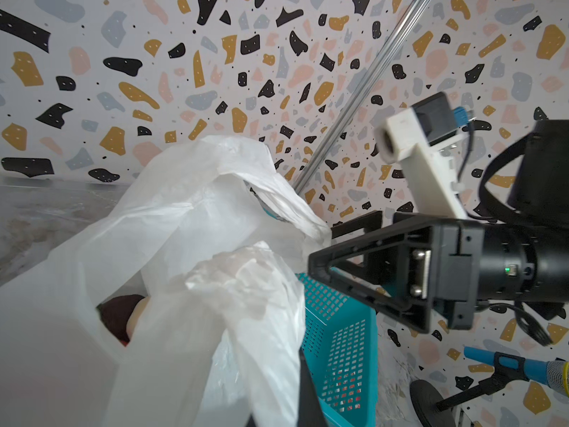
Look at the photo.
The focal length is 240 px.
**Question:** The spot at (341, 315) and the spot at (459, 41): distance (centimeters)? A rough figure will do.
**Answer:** 67 centimeters

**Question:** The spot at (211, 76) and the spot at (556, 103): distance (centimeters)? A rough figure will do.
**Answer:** 71 centimeters

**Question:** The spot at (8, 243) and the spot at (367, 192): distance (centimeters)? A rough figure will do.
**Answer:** 75 centimeters

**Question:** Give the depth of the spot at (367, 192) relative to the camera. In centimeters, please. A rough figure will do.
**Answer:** 73 centimeters

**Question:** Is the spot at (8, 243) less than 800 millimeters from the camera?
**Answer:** yes

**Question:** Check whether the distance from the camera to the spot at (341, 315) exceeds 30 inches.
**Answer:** no

